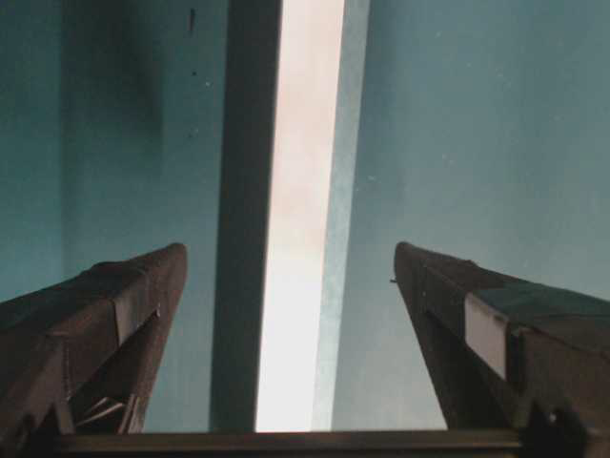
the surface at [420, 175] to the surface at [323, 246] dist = 4 cm.
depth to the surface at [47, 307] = 10 cm.
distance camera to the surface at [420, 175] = 18 cm.
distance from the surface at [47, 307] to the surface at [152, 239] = 8 cm.
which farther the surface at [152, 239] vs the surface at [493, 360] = The surface at [152, 239].
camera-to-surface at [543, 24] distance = 17 cm.
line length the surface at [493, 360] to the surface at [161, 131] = 12 cm.
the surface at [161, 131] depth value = 18 cm.
